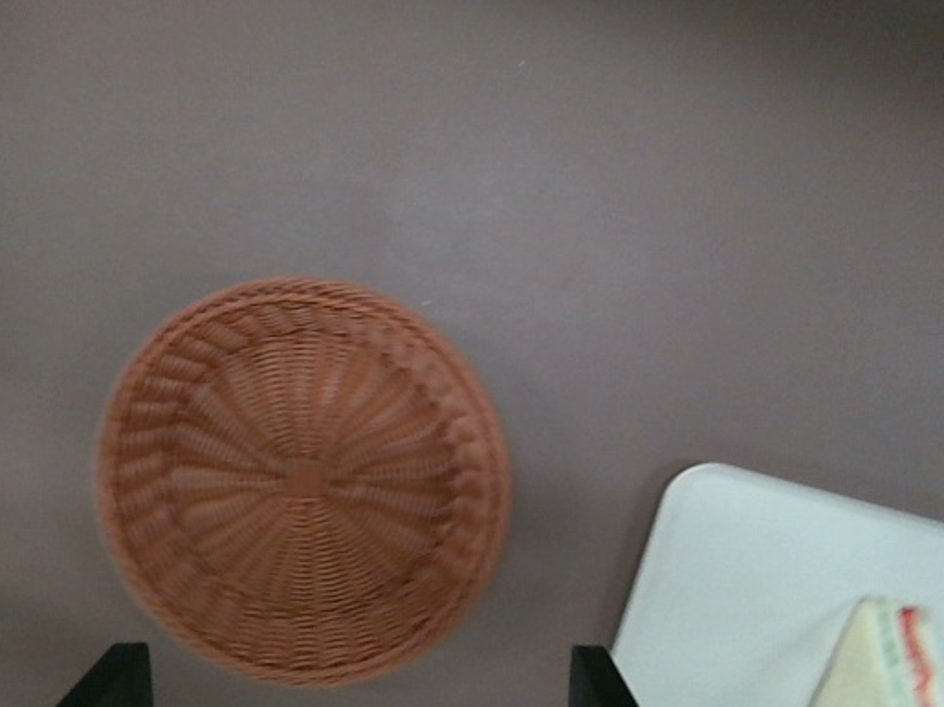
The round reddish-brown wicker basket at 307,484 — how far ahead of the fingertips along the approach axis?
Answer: Approx. 367 mm
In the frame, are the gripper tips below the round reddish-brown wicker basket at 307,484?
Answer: Yes
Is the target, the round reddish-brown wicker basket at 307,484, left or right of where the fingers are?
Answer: Left
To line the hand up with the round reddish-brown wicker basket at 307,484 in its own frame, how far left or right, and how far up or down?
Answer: 70 mm left / 53 mm down
